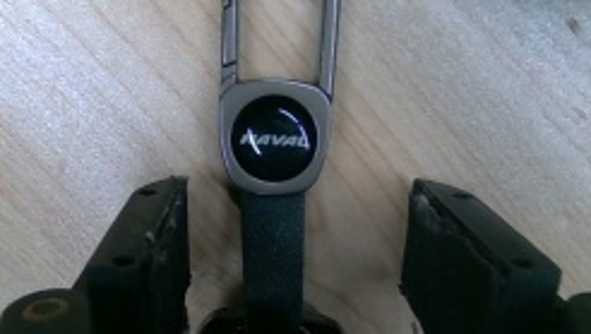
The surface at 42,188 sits 10.6 centimetres from the camera.
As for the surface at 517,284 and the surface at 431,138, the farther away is the surface at 431,138.
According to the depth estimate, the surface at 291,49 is 10.3 centimetres from the camera.
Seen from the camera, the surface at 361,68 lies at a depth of 10.4 centimetres.
